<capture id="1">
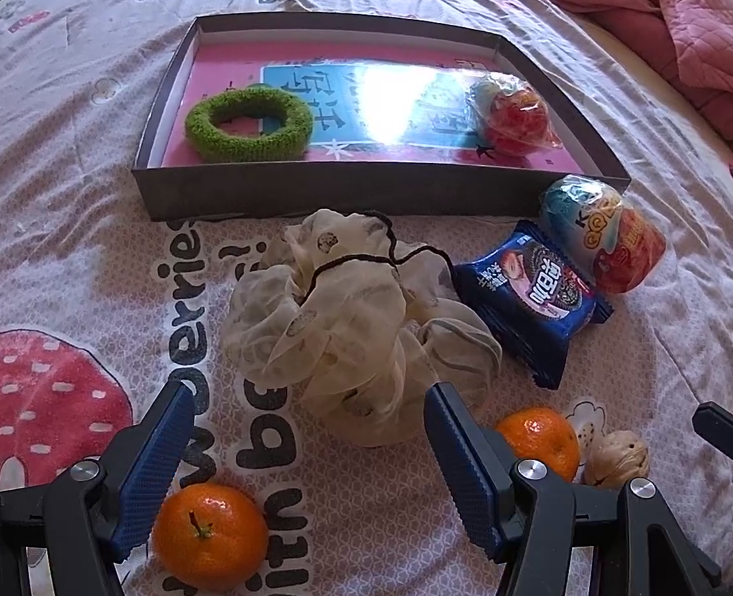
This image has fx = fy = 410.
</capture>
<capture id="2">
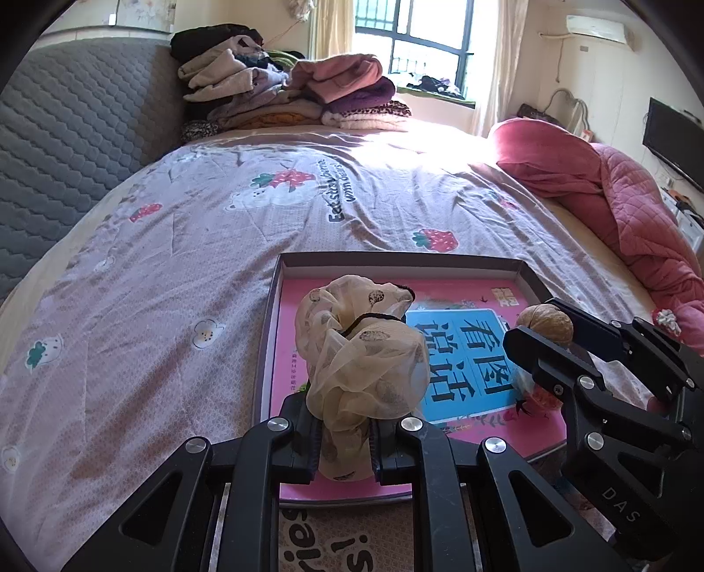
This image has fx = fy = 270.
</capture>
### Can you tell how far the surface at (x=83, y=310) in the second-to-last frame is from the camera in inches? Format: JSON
{"value_in": 5.8}

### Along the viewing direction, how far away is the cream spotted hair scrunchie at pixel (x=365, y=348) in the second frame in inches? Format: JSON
{"value_in": 3.3}

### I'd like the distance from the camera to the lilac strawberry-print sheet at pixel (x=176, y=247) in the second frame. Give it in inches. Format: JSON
{"value_in": 11.8}

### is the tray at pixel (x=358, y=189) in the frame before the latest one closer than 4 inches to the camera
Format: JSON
{"value": false}

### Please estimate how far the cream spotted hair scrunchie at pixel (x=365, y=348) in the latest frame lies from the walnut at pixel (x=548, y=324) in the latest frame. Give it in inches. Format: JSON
{"value_in": 3.5}

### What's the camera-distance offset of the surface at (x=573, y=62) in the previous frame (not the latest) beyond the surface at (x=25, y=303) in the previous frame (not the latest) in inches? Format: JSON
{"value_in": 10.9}

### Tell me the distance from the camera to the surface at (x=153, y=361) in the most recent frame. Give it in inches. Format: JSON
{"value_in": 7.4}

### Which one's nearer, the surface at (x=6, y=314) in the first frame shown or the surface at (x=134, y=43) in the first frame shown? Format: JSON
{"value": "surface at (x=6, y=314) in the first frame shown"}

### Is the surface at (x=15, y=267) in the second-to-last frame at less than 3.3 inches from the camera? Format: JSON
{"value": false}

